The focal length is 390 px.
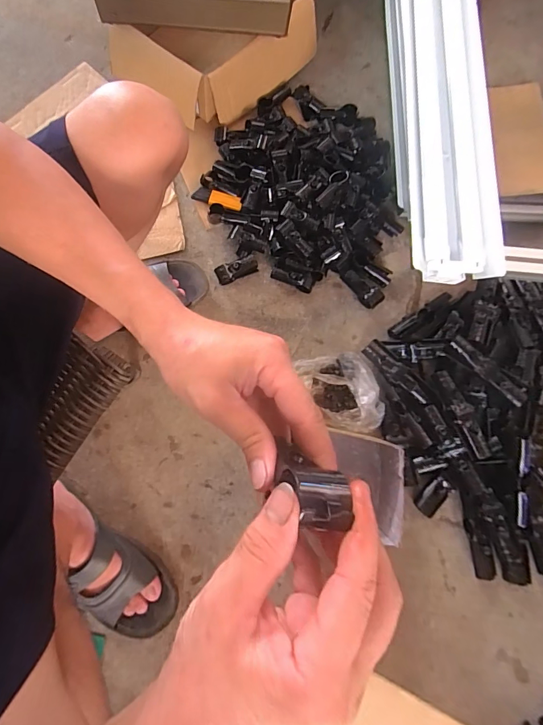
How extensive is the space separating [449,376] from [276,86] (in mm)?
669

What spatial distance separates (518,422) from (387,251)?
13.65 inches

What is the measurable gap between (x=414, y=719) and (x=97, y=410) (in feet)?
1.648

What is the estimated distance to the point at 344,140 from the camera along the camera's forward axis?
76.2cm

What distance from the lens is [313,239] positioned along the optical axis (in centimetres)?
73.2

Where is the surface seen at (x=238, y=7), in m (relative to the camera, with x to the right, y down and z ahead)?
(-0.056, -0.665, 0.588)

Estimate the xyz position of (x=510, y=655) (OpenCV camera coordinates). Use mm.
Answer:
(337, 402, 787)

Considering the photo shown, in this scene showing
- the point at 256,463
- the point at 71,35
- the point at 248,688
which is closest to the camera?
the point at 248,688

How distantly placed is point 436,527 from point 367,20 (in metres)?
1.118

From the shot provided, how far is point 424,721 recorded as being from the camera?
594 millimetres

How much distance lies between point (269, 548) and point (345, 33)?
111.3cm

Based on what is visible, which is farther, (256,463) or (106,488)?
(106,488)

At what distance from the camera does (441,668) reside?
762 millimetres

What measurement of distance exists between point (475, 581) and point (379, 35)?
1.120m

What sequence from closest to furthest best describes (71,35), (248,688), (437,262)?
1. (248,688)
2. (437,262)
3. (71,35)

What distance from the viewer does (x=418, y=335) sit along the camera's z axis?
78.2 centimetres

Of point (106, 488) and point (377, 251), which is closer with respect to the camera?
point (106, 488)

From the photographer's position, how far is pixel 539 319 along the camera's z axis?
2.615 feet

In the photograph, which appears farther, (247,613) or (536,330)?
(536,330)

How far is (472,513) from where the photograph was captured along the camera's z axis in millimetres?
765

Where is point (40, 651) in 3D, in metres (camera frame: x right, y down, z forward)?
(-0.201, 0.231, 0.375)

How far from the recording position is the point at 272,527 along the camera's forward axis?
0.802 ft

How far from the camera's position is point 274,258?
2.448 ft
